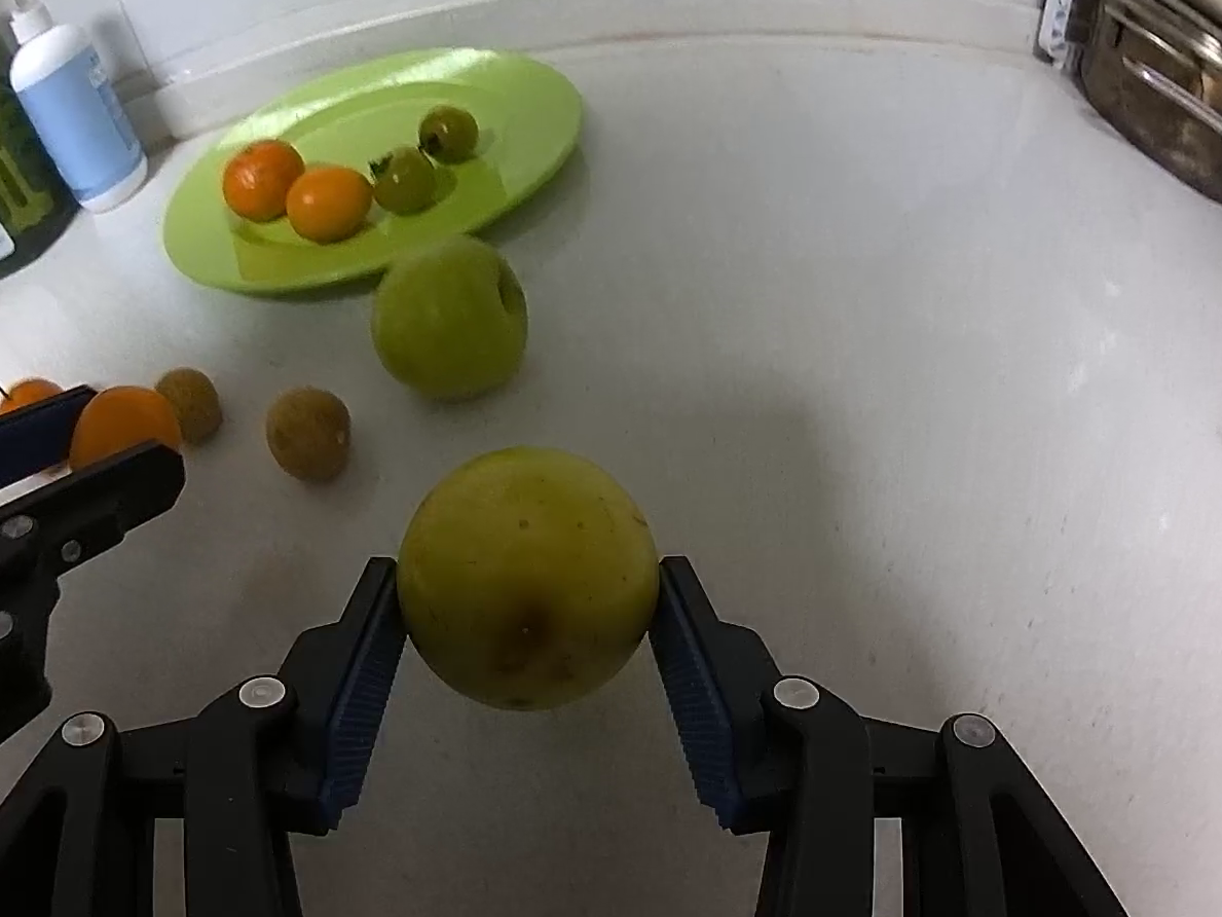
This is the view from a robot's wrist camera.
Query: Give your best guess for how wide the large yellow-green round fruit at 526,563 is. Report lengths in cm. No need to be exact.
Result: around 4 cm
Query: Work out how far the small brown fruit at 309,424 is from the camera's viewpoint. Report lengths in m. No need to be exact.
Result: around 0.18 m
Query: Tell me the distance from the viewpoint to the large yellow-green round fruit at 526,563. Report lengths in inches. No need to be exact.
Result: around 4 in
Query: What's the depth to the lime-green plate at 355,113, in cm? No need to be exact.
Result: around 34 cm
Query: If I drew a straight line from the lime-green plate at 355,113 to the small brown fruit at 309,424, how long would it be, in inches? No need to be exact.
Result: around 10 in
